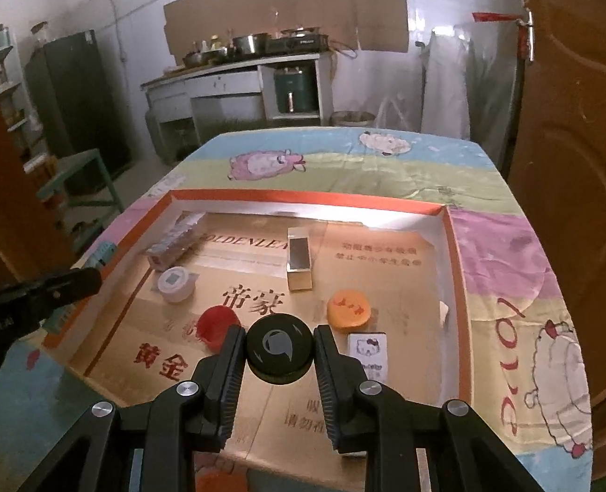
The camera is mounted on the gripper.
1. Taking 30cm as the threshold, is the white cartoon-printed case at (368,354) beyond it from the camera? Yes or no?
No.
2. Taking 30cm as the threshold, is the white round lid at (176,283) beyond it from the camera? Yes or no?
No.
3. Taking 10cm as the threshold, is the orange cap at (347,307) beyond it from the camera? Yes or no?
Yes.
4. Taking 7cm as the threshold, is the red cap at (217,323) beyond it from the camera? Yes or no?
Yes.
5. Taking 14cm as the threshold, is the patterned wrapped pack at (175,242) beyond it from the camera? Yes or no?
Yes.
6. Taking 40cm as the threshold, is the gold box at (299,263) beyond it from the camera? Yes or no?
No.
